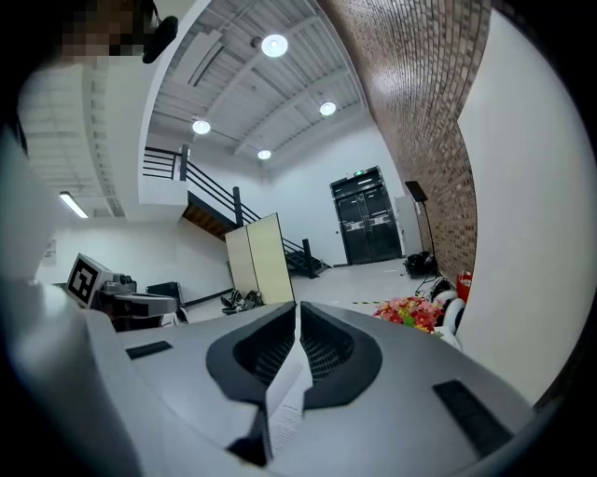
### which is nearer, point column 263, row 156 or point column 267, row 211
point column 263, row 156

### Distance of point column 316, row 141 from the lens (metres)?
5.39 m

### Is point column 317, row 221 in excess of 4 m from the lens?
yes

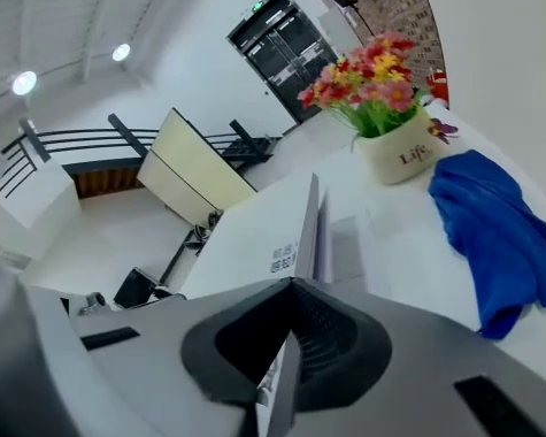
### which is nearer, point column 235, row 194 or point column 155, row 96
point column 235, row 194

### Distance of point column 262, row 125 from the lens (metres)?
4.89 m

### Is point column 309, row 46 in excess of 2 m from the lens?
yes

